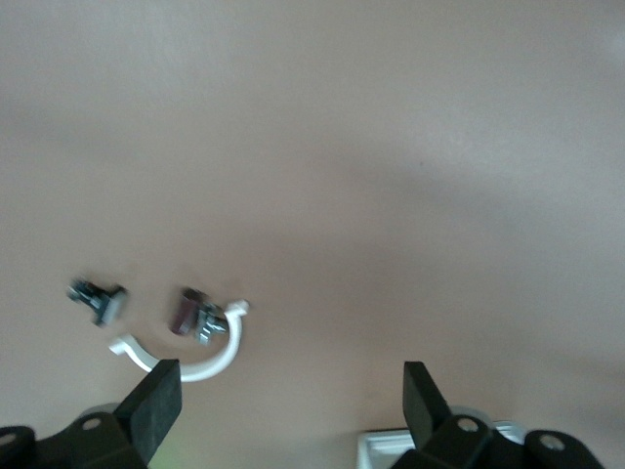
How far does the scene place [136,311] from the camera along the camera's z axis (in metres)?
0.532

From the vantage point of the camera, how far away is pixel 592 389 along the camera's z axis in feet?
2.190

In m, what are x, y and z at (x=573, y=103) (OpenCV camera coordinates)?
(0.332, -0.174, 0.482)

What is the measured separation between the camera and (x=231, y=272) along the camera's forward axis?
1.717ft

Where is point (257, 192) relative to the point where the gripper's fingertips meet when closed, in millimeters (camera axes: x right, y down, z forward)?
(-64, -121, 323)

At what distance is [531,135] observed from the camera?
0.492 meters

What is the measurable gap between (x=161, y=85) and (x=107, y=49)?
2.55 inches

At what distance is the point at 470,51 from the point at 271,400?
571mm

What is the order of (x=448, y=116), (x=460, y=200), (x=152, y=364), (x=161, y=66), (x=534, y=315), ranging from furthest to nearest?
(x=534, y=315) > (x=152, y=364) > (x=460, y=200) > (x=448, y=116) > (x=161, y=66)

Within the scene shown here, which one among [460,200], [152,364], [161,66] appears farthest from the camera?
[152,364]

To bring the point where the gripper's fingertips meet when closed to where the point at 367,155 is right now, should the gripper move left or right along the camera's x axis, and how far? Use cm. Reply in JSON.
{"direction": "right", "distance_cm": 7.7}

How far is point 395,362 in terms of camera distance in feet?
1.985

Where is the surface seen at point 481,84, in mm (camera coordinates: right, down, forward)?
(205, -190, 464)

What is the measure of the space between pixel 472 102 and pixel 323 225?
243 millimetres

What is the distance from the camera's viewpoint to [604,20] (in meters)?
0.451

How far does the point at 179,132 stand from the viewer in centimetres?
45.3

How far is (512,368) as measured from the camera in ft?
2.077

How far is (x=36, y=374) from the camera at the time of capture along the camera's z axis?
0.553 m

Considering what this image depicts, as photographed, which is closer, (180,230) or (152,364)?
(180,230)

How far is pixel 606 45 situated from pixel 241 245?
1.709 feet

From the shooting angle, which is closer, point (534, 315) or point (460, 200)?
point (460, 200)

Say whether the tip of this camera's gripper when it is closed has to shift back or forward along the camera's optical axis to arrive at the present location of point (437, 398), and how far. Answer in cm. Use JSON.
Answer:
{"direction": "back", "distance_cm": 4.5}

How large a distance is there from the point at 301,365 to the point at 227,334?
5.00 inches

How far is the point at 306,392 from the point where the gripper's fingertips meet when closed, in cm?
48.3

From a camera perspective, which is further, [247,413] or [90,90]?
[247,413]

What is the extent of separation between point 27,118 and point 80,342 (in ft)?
1.010

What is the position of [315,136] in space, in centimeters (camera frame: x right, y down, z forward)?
(0.0, -12.6, 46.8)
